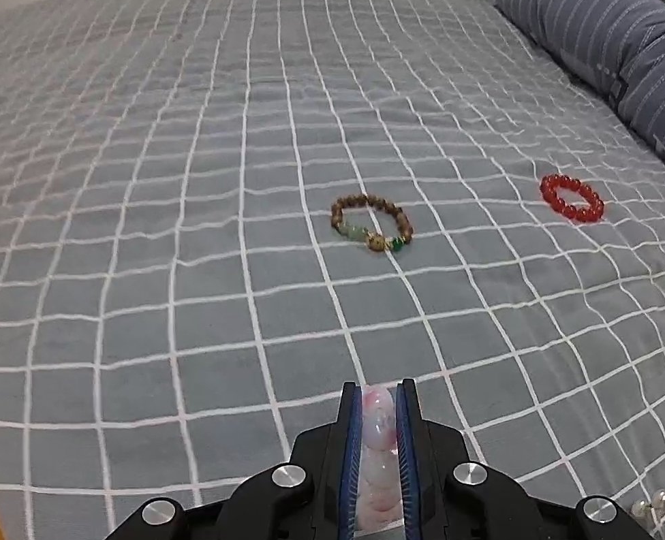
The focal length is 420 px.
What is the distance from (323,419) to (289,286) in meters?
0.089

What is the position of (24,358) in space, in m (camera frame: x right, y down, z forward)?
(-0.195, 0.050, 0.206)

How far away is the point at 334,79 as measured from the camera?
0.531 meters

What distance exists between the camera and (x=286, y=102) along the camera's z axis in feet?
1.529

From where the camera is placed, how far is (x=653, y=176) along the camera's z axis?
45.4cm

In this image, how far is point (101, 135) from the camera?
1.300 ft

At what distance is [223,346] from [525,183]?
32.5cm

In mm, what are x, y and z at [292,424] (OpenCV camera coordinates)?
(-22, 79, 204)

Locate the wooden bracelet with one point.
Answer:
(372, 222)

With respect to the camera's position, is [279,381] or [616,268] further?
[616,268]

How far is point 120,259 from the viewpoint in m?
0.272

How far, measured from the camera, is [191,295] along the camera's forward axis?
0.829 feet

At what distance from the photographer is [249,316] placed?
9.62 inches

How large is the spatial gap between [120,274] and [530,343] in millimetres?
279

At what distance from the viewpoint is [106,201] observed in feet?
1.033

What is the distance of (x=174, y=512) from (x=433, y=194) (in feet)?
1.078

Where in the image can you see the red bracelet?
(574, 197)

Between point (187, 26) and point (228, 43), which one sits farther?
point (187, 26)

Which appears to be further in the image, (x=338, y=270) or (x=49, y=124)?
(x=49, y=124)
